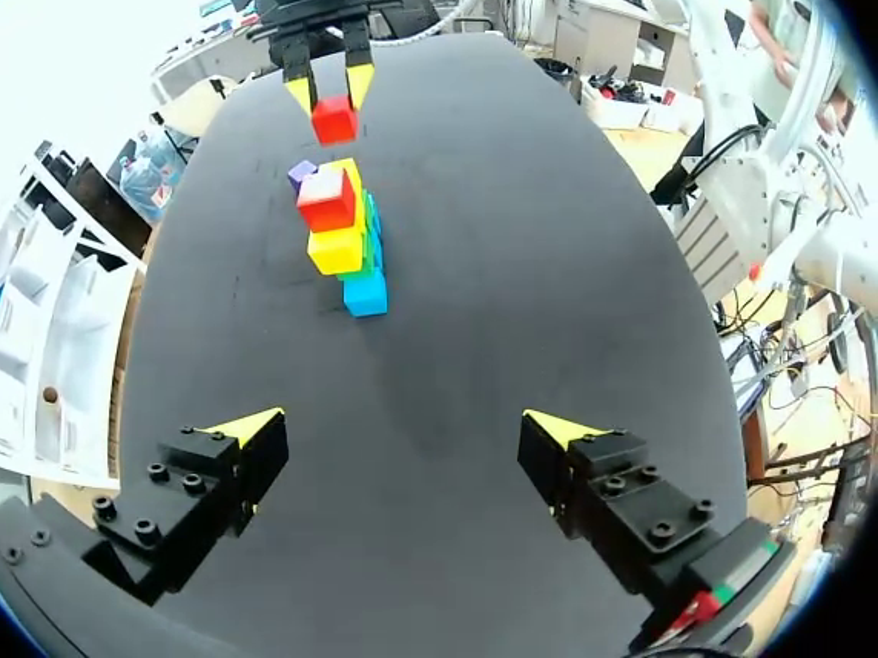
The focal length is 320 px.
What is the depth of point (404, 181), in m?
0.349
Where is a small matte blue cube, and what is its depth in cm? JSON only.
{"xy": [364, 293], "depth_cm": 25.6}
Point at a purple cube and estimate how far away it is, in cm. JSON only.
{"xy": [303, 167], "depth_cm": 34.4}
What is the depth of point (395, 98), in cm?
44.5
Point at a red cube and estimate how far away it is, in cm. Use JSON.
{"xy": [333, 117], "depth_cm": 21.9}
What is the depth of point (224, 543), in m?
0.194
